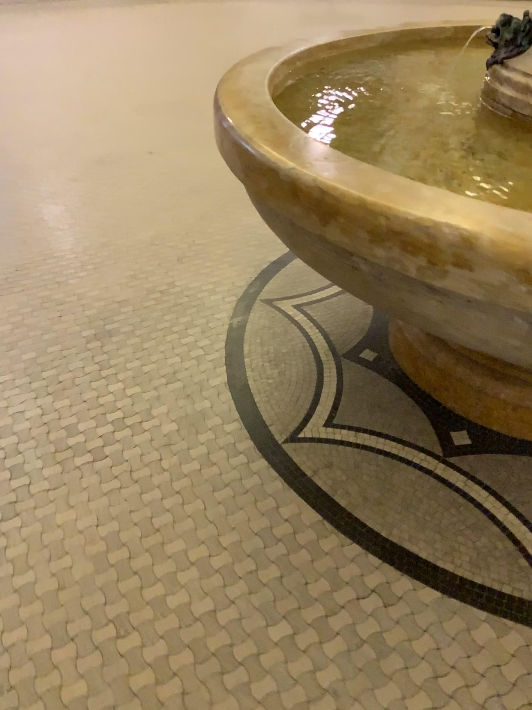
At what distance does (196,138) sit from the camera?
3570mm

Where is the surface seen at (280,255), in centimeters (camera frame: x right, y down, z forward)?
(6, -38, 242)

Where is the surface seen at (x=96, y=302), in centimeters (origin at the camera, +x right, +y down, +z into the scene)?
(-61, -16, 212)

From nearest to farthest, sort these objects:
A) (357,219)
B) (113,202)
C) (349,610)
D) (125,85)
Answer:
(357,219) < (349,610) < (113,202) < (125,85)

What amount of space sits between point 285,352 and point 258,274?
500 millimetres

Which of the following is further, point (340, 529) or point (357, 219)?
point (340, 529)

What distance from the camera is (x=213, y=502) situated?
143 cm

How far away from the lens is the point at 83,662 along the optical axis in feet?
3.70

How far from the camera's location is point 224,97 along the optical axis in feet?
4.56

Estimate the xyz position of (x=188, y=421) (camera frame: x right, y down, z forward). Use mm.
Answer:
(-215, 208, 1644)

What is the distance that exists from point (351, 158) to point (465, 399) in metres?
0.73

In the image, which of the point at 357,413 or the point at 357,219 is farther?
the point at 357,413

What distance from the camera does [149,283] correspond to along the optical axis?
7.31 ft

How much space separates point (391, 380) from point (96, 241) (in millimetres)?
1415

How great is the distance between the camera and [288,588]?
4.11 ft

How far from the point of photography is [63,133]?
11.9 ft

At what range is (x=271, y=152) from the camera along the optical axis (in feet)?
3.61

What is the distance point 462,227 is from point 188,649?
0.93 meters

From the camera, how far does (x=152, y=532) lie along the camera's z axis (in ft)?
4.46

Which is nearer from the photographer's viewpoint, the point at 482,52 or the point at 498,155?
the point at 498,155

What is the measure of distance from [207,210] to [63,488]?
164 centimetres

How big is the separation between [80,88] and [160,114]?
3.06 feet

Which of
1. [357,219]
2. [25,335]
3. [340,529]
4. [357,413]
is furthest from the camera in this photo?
[25,335]
